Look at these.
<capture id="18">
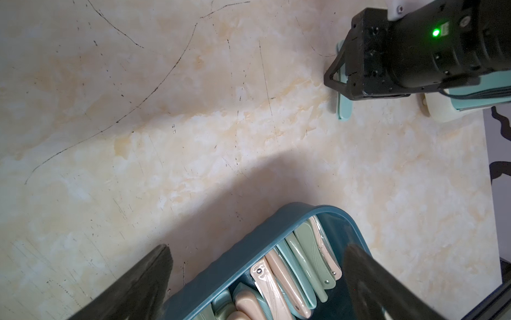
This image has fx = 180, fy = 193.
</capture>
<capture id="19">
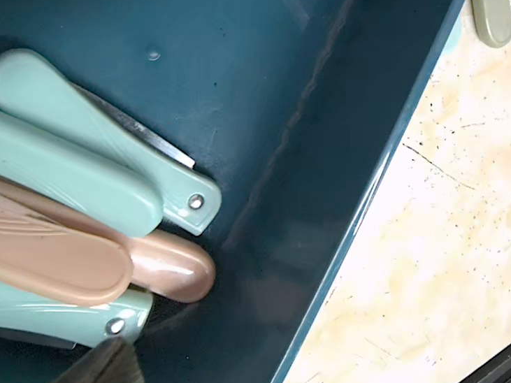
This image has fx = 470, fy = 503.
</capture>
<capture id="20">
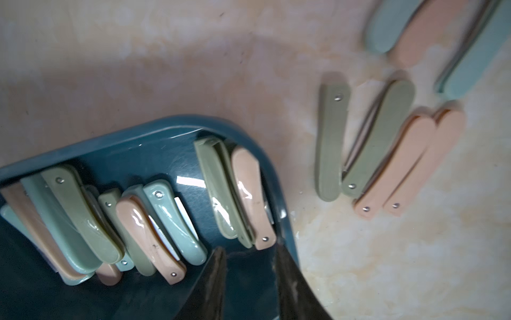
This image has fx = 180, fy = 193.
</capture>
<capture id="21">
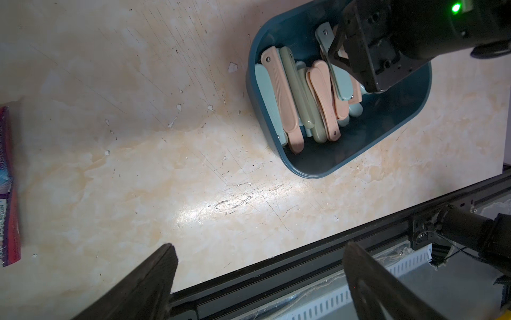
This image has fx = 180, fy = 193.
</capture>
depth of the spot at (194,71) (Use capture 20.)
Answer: approx. 14.0 cm
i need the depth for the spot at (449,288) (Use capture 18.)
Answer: approx. 36.3 cm
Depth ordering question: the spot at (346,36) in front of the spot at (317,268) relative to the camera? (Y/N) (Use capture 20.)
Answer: Y
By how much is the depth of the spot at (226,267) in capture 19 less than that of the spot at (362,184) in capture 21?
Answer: 8.9 cm
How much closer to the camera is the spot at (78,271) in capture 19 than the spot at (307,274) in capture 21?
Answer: 10.8 cm
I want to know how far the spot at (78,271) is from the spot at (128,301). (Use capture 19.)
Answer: approx. 2.5 cm
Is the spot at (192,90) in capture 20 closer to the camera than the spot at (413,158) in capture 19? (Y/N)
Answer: Y
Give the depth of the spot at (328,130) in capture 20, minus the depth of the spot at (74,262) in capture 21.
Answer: -4.6 cm
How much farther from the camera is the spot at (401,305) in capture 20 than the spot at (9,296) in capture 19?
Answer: 5.4 cm
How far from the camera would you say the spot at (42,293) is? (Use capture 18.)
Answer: approx. 16.3 cm
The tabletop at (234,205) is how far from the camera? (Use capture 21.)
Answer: approx. 24.4 cm
